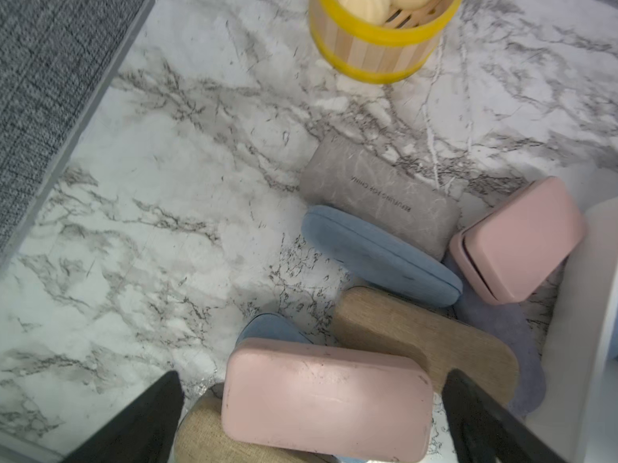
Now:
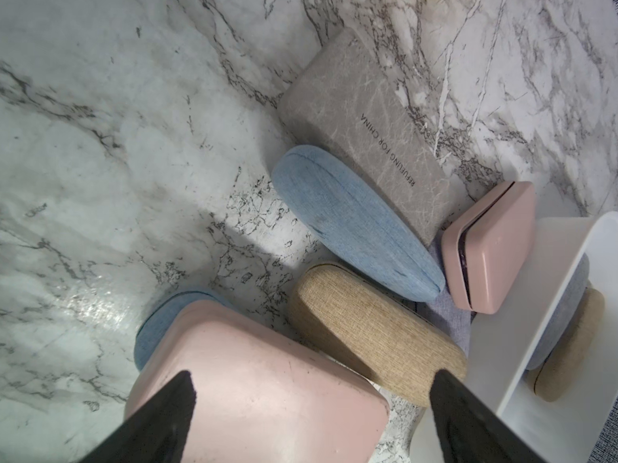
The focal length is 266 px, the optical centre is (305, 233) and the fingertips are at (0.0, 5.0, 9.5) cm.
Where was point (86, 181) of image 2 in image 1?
[203, 261]
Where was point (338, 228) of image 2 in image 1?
[349, 254]
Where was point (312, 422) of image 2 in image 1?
[344, 399]
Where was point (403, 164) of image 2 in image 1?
[395, 198]
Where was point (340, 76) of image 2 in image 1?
[330, 159]
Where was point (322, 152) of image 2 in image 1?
[322, 207]
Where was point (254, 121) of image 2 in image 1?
[288, 203]
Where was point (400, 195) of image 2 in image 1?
[400, 221]
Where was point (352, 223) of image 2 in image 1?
[353, 246]
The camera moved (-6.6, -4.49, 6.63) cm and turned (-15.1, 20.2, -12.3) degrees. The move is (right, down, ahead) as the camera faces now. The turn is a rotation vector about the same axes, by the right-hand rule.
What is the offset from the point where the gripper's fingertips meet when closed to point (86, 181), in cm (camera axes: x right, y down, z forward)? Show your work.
In image 1: (203, 261)
Lens distortion: small, but non-square pixels can throw off triangulation
Depth ≈ 15.4 cm
Right of the camera ≈ -12.8 cm
Down from the camera ≈ -2.8 cm
Offset = (right, down, depth) - fingertips = (-12.8, -2.8, 15.4) - (0.0, 5.0, 9.5) = (-12.8, -7.8, 5.9) cm
Would closing now pinch that exact spot? no
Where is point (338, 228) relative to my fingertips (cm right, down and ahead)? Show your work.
In image 1: (349, 254)
Lens distortion: small
Corrected for the turn = (349, 254) rotated by (15.1, -20.2, 12.3) degrees = (256, 182)
Shift in x = 256 - 338 = -82 px
Pixels from centre = 256 - 305 = -49 px
Depth = (focal length · move right - pixels from centre · move ahead) / shift = (266 · (-6.6) - (-49) · 6.63) / (-82) = (-1755.6 - (-324.87)) / (-82) = -1430.73 / (-82) = 17.4 cm
Right of the camera = (x - centre x) · depth / focal length = (338 - 305) · 17.4 / 266 = 2.2 cm
Down from the camera = (y - centre y) · depth / focal length = (228 - 233) · 17.4 / 266 = -0.3 cm
Offset = (right, down, depth) - fingertips = (2.2, -0.3, 17.4) - (0.0, 5.0, 9.5) = (2.2, -5.3, 7.9) cm
Would closing now pinch that exact spot? no
